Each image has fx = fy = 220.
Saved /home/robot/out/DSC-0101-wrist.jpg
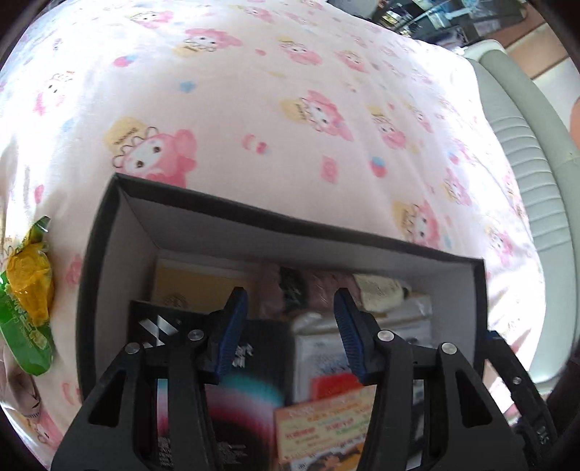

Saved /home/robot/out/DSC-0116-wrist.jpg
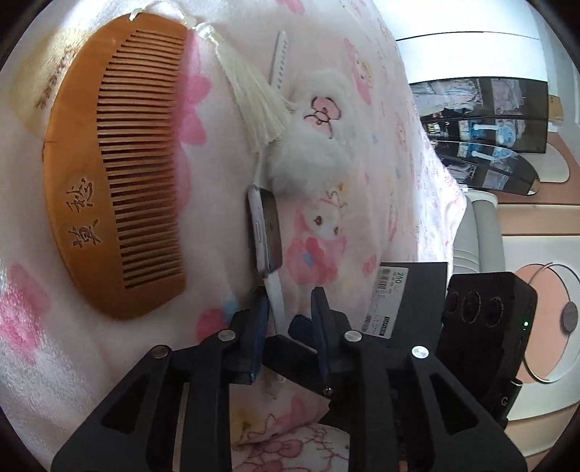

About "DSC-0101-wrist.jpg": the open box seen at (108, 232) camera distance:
71 millimeters
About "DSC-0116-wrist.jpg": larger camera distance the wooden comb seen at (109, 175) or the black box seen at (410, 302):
The black box
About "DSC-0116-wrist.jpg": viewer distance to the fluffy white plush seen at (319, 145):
106 millimeters
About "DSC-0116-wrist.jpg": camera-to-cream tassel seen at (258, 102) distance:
92 millimeters
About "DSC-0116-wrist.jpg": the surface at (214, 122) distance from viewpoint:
78 millimeters
